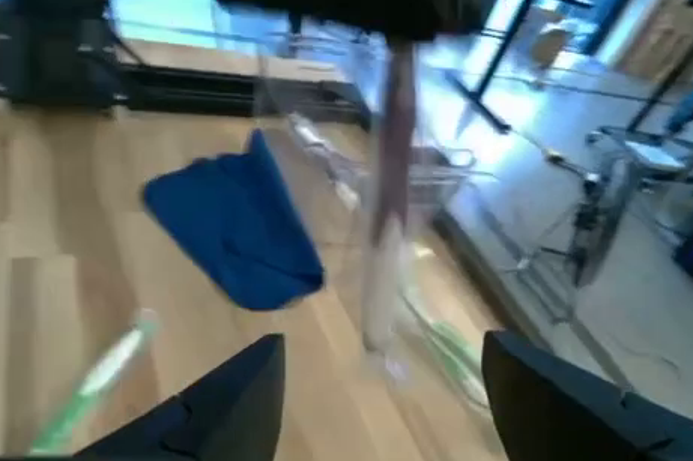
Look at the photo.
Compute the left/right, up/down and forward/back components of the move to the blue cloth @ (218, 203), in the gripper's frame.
5.3 in to the left, 2.1 in down and 14.3 in forward
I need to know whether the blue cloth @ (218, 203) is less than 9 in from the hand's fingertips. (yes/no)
no
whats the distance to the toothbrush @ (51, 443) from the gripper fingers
~10.1 in
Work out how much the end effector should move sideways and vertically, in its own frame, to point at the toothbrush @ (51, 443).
7.1 in to the left and 5.3 in down
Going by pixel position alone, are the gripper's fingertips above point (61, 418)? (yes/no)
yes
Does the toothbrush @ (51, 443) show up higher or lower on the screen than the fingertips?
lower
